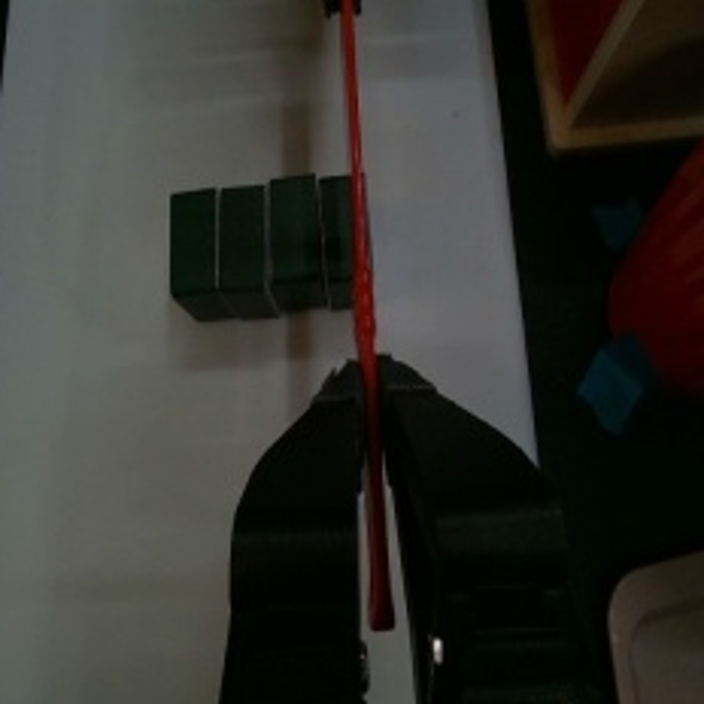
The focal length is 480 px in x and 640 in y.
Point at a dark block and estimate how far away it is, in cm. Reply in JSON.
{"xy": [244, 253], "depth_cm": 19.7}
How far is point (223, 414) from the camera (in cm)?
22.4
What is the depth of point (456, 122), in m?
0.247
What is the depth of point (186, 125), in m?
0.251
